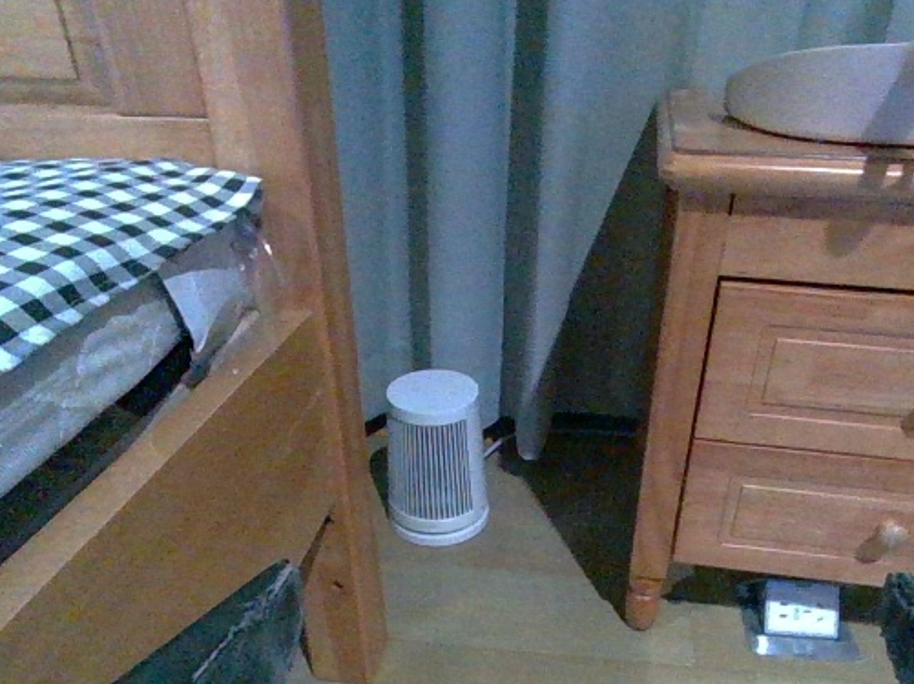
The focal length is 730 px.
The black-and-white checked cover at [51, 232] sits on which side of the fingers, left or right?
Left.
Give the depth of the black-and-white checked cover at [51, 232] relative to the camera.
0.321 m.
